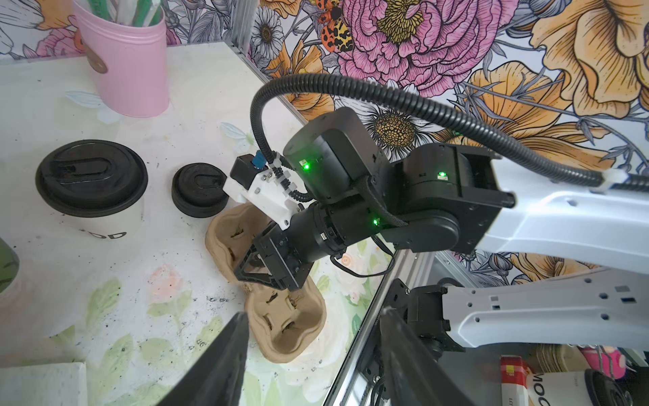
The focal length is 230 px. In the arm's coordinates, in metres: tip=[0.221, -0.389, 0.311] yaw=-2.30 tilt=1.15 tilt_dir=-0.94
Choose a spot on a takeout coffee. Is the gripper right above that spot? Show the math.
Takeout coffee: pixel (91, 183)
Spot straight below the gripper: (219, 360)
Error right in the image ≈ -0.172 m
Error up in the image ≈ 0.134 m
Image right, in the arm's axes = (cos(yaw), sin(yaw)) = (cos(-2.30), sin(-2.30)) = (-0.666, -0.746)
Image up, in the arm's axes = (-sin(yaw), cos(yaw)) = (0.746, -0.666)
Move = error right * image right + error up * image up = -0.172 * (-0.666, -0.746) + 0.134 * (0.746, -0.666) = (0.215, 0.039) m
Goal = tip + move = (0.221, -0.389) + (0.215, 0.039) = (0.436, -0.350) m
Length of the move = sqrt(0.215^2 + 0.039^2) = 0.219 m
Lined up (within 0.02 m)? 0.219 >= 0.02, so no
